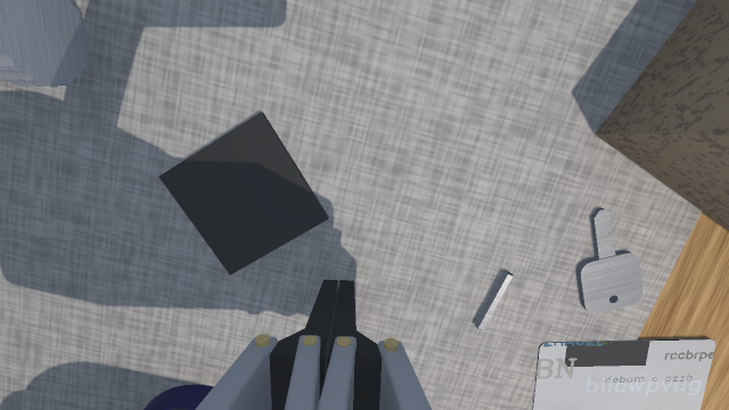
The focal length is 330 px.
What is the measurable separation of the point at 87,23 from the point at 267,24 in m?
0.071

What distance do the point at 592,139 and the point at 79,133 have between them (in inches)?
8.58

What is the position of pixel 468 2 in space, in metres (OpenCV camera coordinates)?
(0.041, -0.079, 0.128)

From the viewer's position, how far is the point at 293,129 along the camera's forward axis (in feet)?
0.452

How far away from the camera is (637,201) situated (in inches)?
5.70

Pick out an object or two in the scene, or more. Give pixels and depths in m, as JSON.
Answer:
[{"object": "card", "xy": [622, 375], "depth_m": 0.163}, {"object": "key", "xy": [608, 271], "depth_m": 0.149}, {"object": "tile", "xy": [245, 194], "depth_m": 0.140}]

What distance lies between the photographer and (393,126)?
5.42 inches

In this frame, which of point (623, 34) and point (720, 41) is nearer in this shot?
point (720, 41)

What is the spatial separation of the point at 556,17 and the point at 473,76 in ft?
0.125

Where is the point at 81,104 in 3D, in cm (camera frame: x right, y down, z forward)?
(-11.8, -4.2, 13.6)

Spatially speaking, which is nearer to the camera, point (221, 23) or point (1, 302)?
point (221, 23)

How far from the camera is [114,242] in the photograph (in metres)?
0.149

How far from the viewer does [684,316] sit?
0.159m

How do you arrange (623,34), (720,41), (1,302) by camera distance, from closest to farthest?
(720,41)
(623,34)
(1,302)

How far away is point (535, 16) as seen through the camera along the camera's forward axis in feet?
0.422

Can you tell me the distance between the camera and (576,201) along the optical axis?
0.475 ft

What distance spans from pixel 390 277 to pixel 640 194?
11.7 cm

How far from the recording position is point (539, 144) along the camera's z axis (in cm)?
13.9
